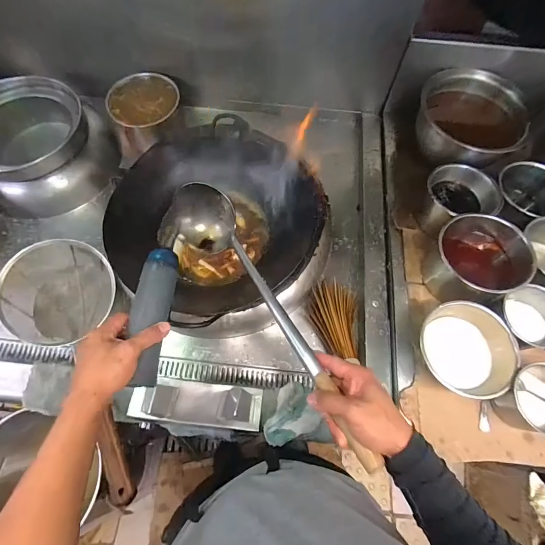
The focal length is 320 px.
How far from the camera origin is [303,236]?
0.711m

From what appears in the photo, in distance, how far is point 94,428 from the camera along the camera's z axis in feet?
1.237

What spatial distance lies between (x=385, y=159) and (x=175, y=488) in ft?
4.511

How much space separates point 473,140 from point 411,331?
0.452m

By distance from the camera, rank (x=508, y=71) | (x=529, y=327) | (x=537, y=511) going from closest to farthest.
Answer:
1. (x=529, y=327)
2. (x=508, y=71)
3. (x=537, y=511)

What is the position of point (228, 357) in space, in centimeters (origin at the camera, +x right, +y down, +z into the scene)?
(-10.3, 19.8, 74.8)

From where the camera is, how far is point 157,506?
3.930 feet

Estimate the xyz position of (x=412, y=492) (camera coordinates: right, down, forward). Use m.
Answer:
(0.156, 0.245, 0.358)

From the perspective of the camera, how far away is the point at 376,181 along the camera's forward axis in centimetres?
85.7

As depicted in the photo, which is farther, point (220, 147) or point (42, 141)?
point (42, 141)

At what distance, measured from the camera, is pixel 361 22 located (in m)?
0.885

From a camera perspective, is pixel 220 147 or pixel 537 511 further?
pixel 537 511

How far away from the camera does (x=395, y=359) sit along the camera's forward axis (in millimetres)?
671

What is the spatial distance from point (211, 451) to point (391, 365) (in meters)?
0.965

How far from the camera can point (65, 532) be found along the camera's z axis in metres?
0.326

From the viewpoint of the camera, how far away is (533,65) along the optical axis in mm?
757

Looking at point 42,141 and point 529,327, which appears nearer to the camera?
point 529,327

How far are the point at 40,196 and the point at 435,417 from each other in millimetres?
1075

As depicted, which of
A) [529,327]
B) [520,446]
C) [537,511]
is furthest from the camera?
[537,511]

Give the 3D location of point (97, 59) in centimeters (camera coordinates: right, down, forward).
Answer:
(-65.1, -79.2, 119.4)

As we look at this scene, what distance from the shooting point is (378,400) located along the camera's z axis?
1.251ft

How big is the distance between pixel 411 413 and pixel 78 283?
2.538ft

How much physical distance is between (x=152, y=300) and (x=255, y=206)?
399 millimetres
